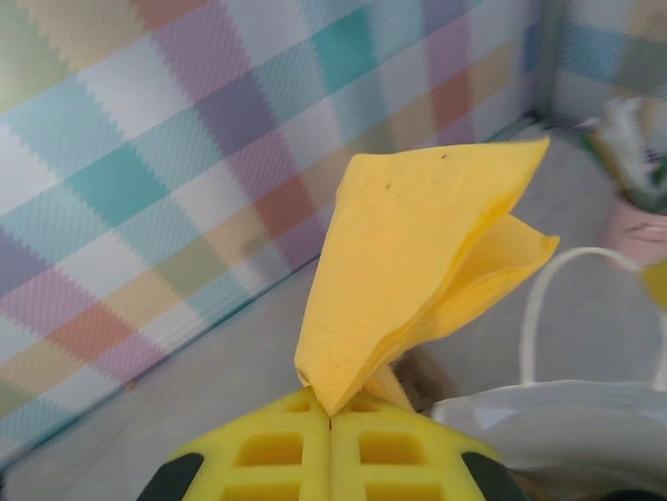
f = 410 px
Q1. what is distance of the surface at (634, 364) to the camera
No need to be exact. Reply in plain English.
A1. The camera sees the surface at (634, 364) at a depth of 51 centimeters.

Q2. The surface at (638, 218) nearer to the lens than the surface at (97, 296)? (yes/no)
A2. yes

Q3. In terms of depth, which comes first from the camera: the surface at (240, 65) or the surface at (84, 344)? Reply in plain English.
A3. Looking at the surface at (240, 65) and the surface at (84, 344), what sits nearer the lens is the surface at (240, 65).

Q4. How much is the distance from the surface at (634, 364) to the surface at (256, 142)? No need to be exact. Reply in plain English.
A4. The real-world distance between the surface at (634, 364) and the surface at (256, 142) is approximately 57 centimeters.

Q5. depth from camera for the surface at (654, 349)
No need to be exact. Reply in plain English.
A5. Looking through the camera, the surface at (654, 349) is about 51 centimeters away.

